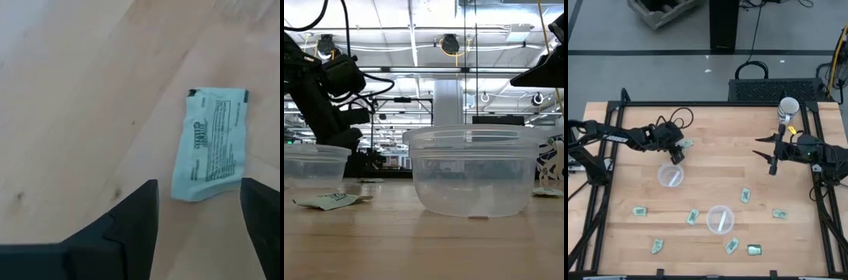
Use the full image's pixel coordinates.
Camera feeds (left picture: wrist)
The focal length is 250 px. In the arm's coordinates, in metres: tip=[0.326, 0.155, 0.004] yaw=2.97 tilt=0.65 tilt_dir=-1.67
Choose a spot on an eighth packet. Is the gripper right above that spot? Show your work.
Eighth packet: at (211, 143)
Spot straight below the gripper: (198, 187)
Offset right in the picture ~ 0.007 m
Offset up in the picture ~ 0.019 m
Picture right, in the arm's axes = (cos(yaw), sin(yaw)) = (cos(2.97), sin(2.97)) = (-0.985, 0.171)
Picture up, in the arm's axes = (-sin(yaw), cos(yaw)) = (-0.171, -0.985)
Move = offset right * picture right + offset up * picture up = 0.007 * (-0.985, 0.171) + 0.019 * (-0.171, -0.985) = (-0.010, -0.018) m
New position = tip + move = (0.326, 0.155) + (-0.010, -0.018) = (0.316, 0.137) m
Length of the move = sqrt((-0.010)**2 + (-0.018)**2) = 0.021 m
Lined up (within 0.02 m)? 0.021 >= 0.02, so no
